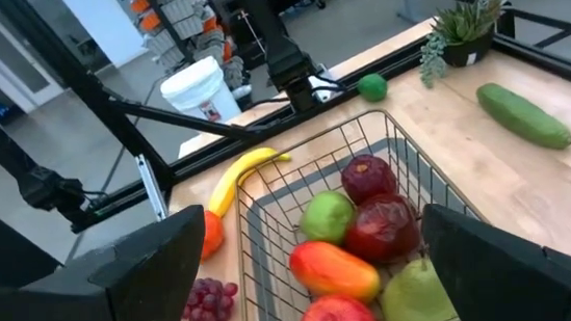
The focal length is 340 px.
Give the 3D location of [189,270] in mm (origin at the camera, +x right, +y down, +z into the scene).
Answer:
(-27, 31, 93)

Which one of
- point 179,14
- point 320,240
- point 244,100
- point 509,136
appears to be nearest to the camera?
point 320,240

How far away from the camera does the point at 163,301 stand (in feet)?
0.26

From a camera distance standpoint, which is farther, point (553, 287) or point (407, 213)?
point (407, 213)

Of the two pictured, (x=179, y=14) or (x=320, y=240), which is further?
(x=179, y=14)

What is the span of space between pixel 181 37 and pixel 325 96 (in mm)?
2070

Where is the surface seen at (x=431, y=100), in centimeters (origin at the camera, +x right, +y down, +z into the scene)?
(26.1, -10.8, 60.5)

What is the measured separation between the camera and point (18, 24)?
542 mm

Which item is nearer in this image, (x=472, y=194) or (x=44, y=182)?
(x=472, y=194)

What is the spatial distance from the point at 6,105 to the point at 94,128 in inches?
82.79

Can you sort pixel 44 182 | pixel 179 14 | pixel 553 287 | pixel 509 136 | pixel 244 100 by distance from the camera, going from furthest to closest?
pixel 244 100 > pixel 179 14 > pixel 44 182 > pixel 509 136 > pixel 553 287

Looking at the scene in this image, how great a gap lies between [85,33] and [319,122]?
572.4cm

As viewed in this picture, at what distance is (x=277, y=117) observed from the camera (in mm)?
766

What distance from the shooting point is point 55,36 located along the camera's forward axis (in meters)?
0.57

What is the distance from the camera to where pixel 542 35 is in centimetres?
193.5

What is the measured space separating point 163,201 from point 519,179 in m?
0.63

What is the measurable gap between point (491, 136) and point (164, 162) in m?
0.63

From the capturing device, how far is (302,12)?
4.26 metres

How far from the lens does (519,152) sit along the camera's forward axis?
1.455 feet

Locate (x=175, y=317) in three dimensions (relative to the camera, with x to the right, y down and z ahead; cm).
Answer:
(-2.8, 4.0, 8.5)

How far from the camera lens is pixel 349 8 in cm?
361.3

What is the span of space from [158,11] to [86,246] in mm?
1719

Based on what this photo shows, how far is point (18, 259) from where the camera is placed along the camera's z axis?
1962mm
